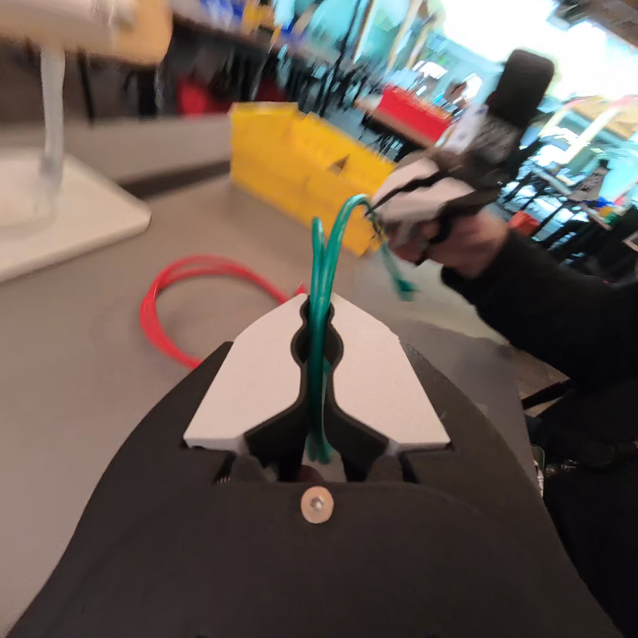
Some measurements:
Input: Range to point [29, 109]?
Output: Estimated at 60.9 inches.
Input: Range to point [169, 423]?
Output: Estimated at 2.6 inches.
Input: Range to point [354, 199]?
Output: Estimated at 5.4 inches.
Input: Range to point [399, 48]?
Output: Estimated at 184.7 inches.
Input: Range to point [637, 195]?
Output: Estimated at 160.4 inches.
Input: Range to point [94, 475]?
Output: Estimated at 6.5 inches.
